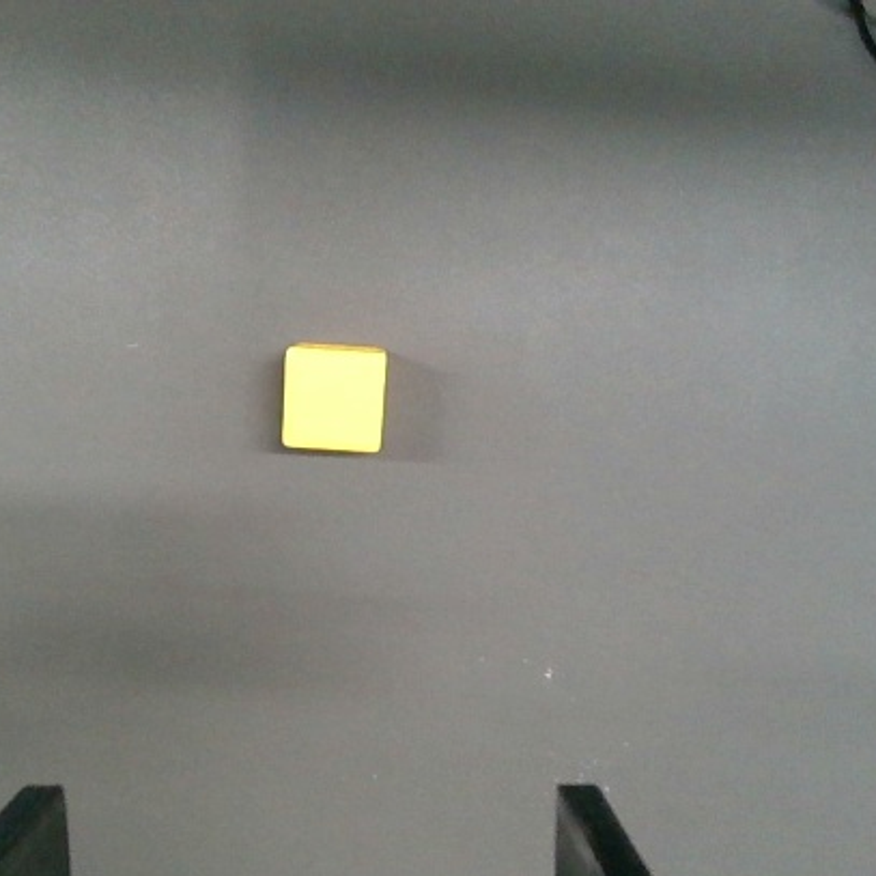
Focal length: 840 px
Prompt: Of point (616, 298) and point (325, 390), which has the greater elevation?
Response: It's point (325, 390).

